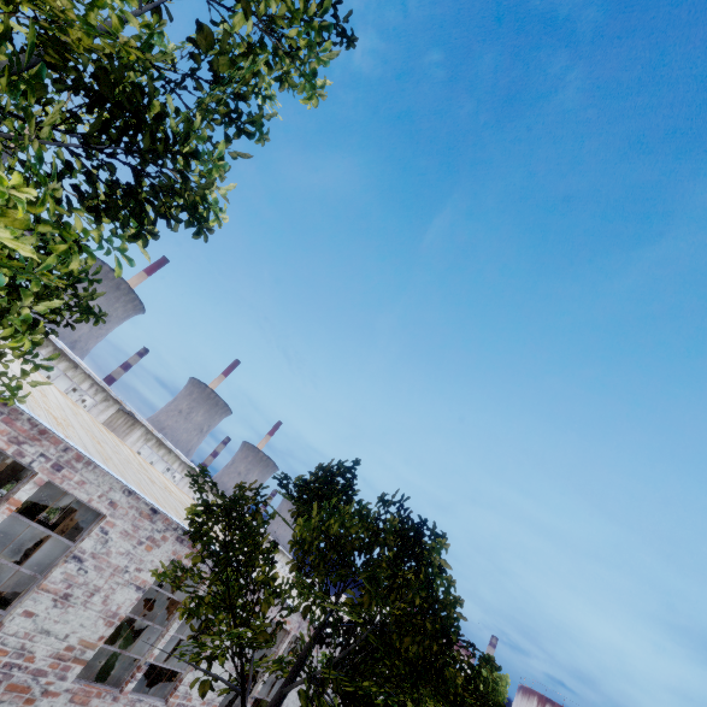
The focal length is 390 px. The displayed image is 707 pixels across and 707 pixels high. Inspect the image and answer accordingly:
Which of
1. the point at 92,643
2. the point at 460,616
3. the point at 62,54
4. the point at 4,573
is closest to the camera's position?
the point at 62,54

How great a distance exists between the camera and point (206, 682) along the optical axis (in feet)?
22.4

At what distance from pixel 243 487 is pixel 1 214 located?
6.61 m

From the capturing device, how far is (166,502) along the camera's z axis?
11528 millimetres

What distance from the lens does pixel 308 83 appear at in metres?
5.36

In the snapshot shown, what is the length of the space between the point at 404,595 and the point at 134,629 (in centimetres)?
1831

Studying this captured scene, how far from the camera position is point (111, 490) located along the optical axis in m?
9.11

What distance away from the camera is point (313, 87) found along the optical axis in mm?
5380

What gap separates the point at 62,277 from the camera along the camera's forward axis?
576 centimetres

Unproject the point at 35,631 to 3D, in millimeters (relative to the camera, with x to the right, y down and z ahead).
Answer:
(-6913, 6028, 8426)

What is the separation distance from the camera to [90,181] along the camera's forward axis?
3.87m

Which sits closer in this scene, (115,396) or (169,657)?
(169,657)

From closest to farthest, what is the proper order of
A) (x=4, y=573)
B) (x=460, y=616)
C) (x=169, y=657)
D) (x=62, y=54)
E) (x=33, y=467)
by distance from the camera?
(x=62, y=54) < (x=460, y=616) < (x=33, y=467) < (x=4, y=573) < (x=169, y=657)

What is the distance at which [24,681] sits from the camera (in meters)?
8.45

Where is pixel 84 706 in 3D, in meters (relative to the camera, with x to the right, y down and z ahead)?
(-6.66, 8.72, 9.62)

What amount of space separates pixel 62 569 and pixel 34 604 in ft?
2.45

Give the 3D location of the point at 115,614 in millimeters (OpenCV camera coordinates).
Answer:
(-6020, 6571, 9774)

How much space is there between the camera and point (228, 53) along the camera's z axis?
17.6ft

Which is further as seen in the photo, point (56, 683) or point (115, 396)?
point (115, 396)

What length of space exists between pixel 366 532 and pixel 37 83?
764cm

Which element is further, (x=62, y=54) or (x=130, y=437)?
(x=130, y=437)

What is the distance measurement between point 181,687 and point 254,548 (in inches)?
335

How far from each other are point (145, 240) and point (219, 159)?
2.31m
